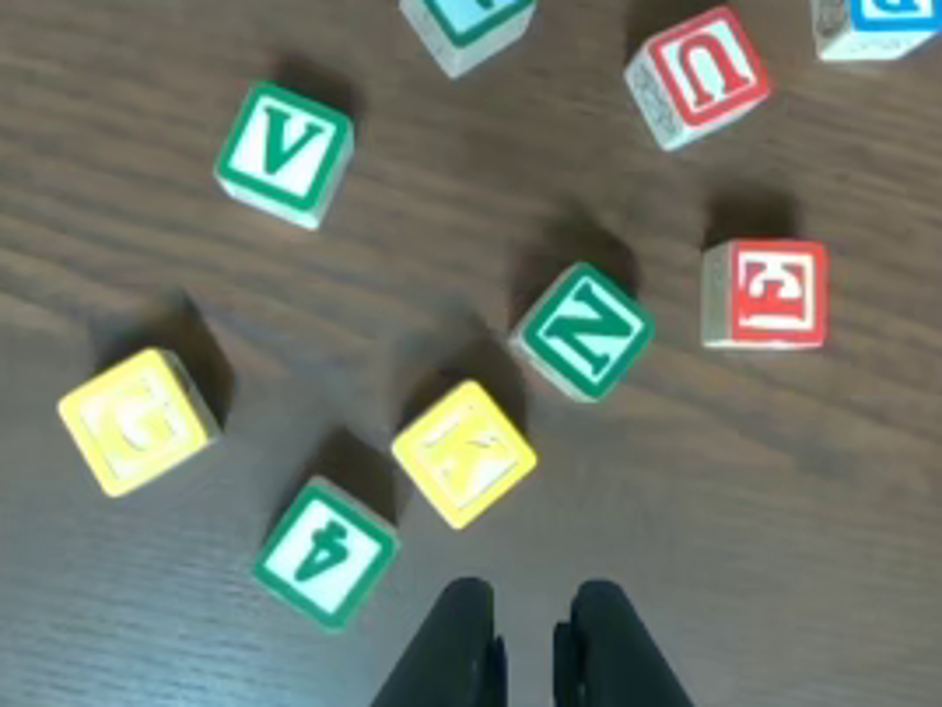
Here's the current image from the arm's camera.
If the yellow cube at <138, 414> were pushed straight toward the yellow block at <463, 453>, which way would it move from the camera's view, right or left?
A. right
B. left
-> A
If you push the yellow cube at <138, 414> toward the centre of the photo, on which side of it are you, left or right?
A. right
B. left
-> B
